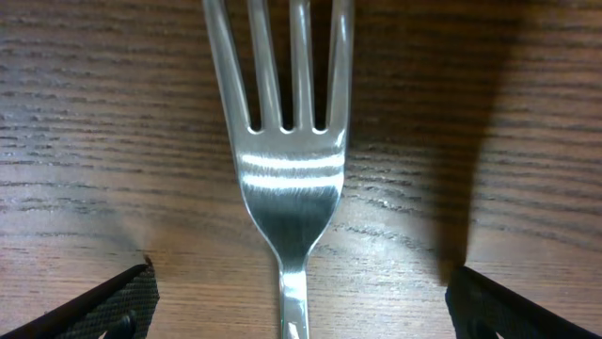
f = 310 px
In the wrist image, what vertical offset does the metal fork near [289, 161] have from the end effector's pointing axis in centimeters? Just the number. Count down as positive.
-4.3
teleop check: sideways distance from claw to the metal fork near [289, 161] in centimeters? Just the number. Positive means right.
-0.2
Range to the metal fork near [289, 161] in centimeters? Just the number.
7.0
